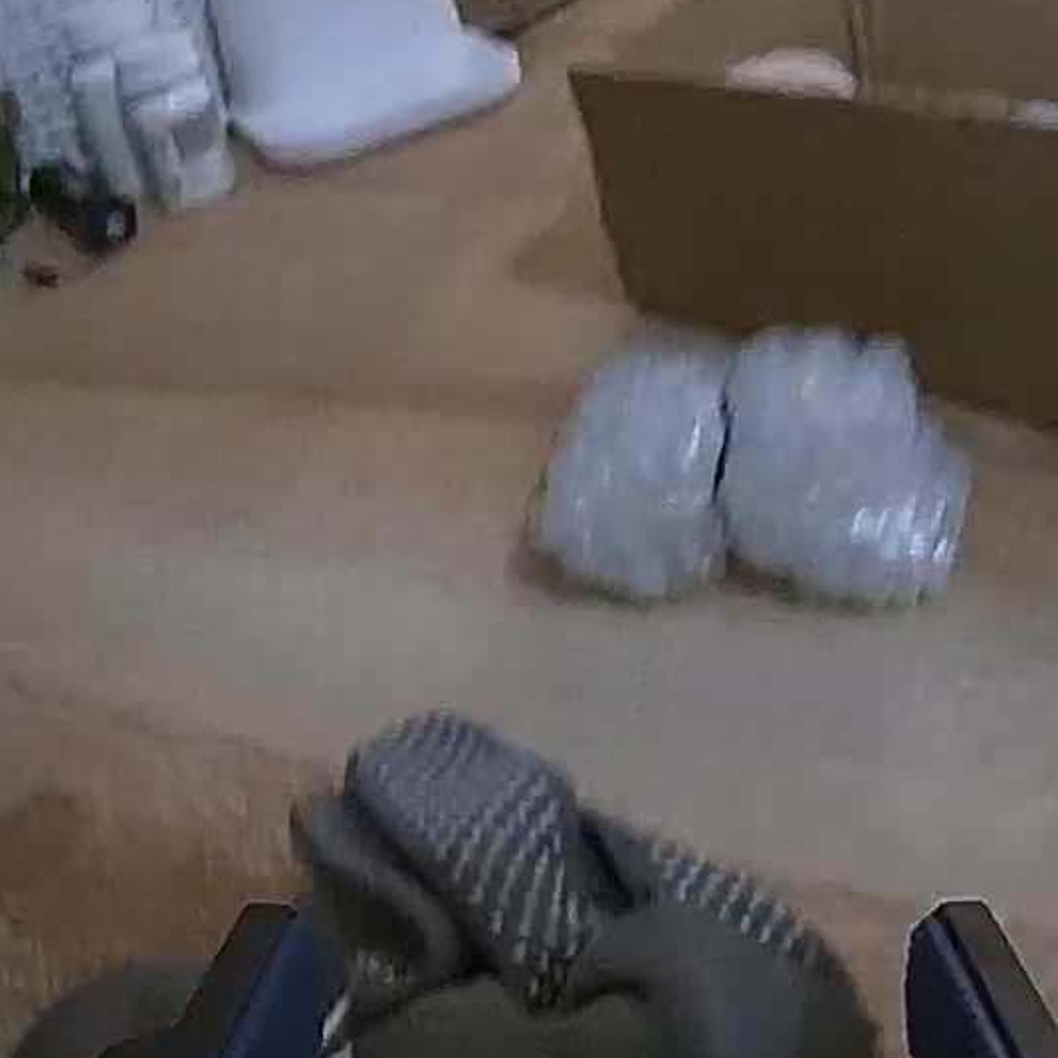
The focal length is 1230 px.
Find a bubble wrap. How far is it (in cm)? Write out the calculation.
Position in the image: (845, 492)
Endpoints: (835, 601), (855, 340)
Apparent span = √((855 − 835)² + (601 − 340)²) = 262 px
Physical span ≈ 4.2 cm
Distance = focal length × physical span ÷ apparent span = 1230 × 4.2 ÷ 262 = 19.7 cm
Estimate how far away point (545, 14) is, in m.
0.471
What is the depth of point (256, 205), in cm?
39.0
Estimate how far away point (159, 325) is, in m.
0.333
